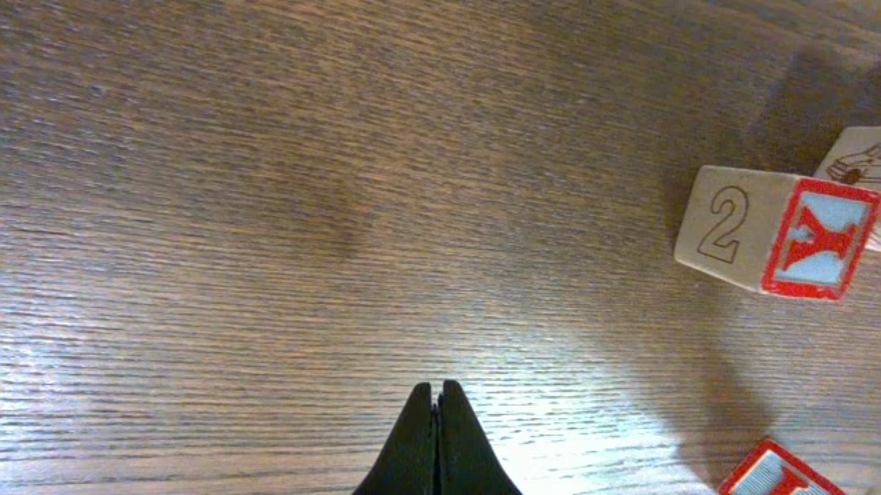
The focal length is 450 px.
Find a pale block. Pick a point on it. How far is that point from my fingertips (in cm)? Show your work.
Where the fingertips would meet: at (436, 406), depth ≈ 9.5 cm
Pale block: at (775, 228), depth ≈ 10.9 cm
Ahead = object depth - fingertip depth = 10.9 - 9.5 = 1.4 cm
Right of the fingertips ≈ 8.3 cm
Down from the fingertips ≈ -3.9 cm
Straight-line distance = sqrt(ahead^2 + right^2 + down^2) = sqrt(1.4^2 + 8.3^2 + (-3.9)^2) = 9.3 cm
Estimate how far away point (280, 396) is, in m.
0.12
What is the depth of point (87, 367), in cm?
11.1
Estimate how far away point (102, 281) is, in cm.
10.7
